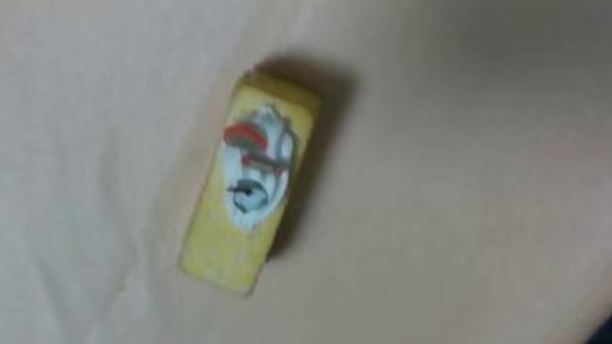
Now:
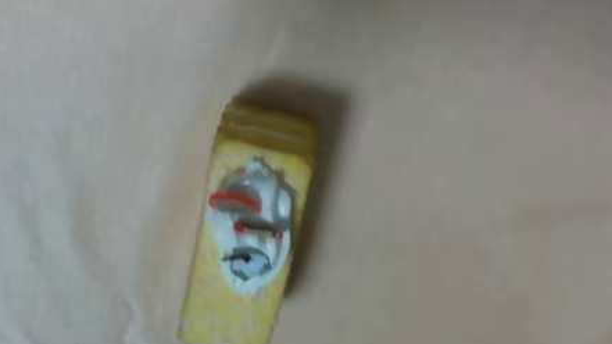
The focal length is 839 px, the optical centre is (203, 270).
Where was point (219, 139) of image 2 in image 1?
[239, 87]
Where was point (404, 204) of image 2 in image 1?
[389, 182]
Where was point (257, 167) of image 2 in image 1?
[268, 111]
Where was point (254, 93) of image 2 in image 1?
[272, 66]
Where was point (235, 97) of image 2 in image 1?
[256, 66]
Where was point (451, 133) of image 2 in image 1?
[437, 123]
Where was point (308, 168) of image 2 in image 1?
[312, 120]
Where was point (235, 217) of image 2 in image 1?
[243, 151]
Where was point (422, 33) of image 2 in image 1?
[421, 31]
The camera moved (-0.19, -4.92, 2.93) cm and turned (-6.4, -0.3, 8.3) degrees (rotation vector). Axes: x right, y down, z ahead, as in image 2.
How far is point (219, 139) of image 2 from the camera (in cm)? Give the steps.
Same point in image 1: (239, 87)
Lens distortion: small
Corrected for the turn = (239, 87) rotated by (6.4, 0.3, -8.3) degrees = (210, -18)
Parallax in y = -18 − 139 = -157 px
Pixels from centre = -18 − 270 = -288 px
Depth = (focal length × move down − pixels from centre × move ahead) / parallax = (839 × (-4.92) − (-288) × 2.93) / (-157) = (-4127.88 − (-843.84)) / (-157) = -3284.04 / (-157) = 20.9 cm
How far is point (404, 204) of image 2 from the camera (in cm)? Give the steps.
Same point in image 1: (389, 182)
Lens distortion: small
Corrected for the turn = (389, 182) rotated by (6.4, 0.3, -8.3) degrees = (376, 59)
Parallax in y = 59 − 204 = -145 px
Pixels from centre = 59 − 270 = -211 px
Depth = (focal length × move down − pixels from centre × move ahead) / parallax = (839 × (-4.92) − (-211) × 2.93) / (-145) = (-4127.88 − (-618.23)) / (-145) = -3509.65 / (-145) = 24.2 cm
